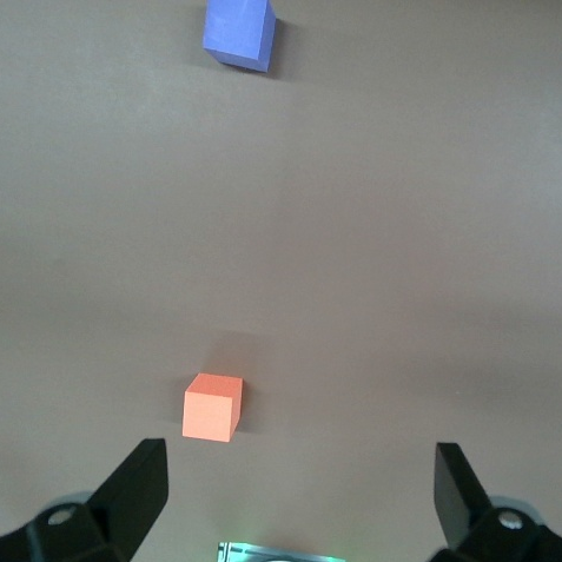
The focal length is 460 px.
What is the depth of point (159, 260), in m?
0.584
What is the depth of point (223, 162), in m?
0.554
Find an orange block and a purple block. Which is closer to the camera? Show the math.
Orange block: at (211, 408), depth ≈ 56.8 cm
Purple block: at (239, 33), depth ≈ 46.8 cm
Compare the depths: 46.8 < 56.8
Closer to the camera: purple block
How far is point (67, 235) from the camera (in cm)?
57.8
